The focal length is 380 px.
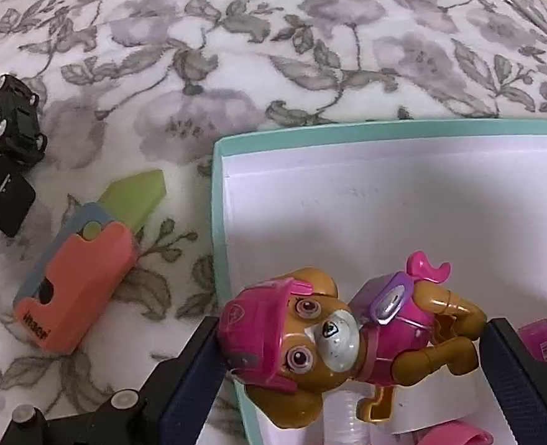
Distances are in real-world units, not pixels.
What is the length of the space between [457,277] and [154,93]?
0.203 metres

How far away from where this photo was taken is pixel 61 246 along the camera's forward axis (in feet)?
0.525

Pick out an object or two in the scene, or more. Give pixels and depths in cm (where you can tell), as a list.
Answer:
- black car (18, 119)
- teal-rimmed box (216, 193): 16.3 cm
- pup toy (329, 341): 9.4 cm

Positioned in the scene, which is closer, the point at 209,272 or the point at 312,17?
the point at 209,272

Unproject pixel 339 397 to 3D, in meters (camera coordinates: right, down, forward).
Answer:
(0.024, 0.071, 0.142)

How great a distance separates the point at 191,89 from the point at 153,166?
2.21 inches

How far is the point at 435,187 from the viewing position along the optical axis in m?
0.196

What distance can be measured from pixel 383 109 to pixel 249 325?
0.170m

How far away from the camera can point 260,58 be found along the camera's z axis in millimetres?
232

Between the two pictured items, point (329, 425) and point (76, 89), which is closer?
point (329, 425)

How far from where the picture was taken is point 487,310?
6.64 inches

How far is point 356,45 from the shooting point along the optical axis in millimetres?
243

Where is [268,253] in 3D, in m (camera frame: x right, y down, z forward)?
(-0.003, 0.014, 0.179)

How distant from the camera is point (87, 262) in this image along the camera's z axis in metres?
0.157

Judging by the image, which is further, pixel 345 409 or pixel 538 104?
pixel 538 104

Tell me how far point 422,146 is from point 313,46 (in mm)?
105

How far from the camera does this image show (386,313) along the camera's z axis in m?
0.101

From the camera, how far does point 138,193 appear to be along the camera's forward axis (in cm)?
18.0
